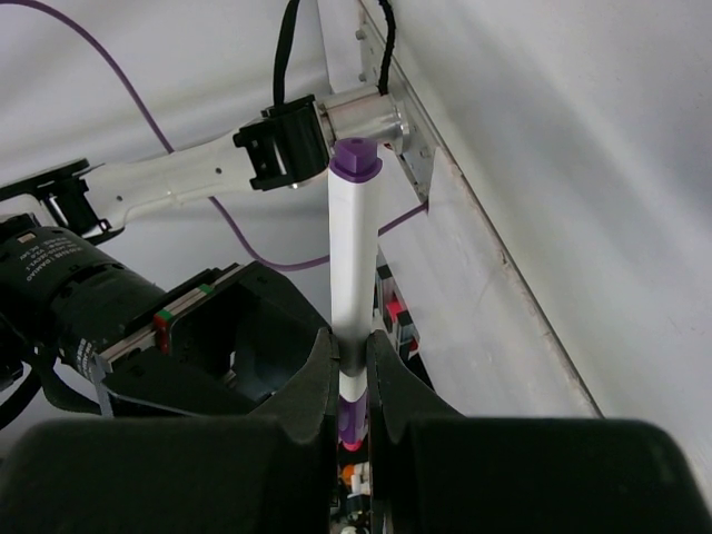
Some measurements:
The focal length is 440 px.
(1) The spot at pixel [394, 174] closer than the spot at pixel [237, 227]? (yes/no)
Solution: Yes
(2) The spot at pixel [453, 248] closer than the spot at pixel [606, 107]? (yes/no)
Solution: No
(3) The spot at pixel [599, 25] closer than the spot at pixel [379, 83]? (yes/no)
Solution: Yes
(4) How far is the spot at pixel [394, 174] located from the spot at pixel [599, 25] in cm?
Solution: 42.6 cm
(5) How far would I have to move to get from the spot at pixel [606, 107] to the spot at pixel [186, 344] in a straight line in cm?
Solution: 21.6 cm
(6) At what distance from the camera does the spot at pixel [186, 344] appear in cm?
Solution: 19.0 cm
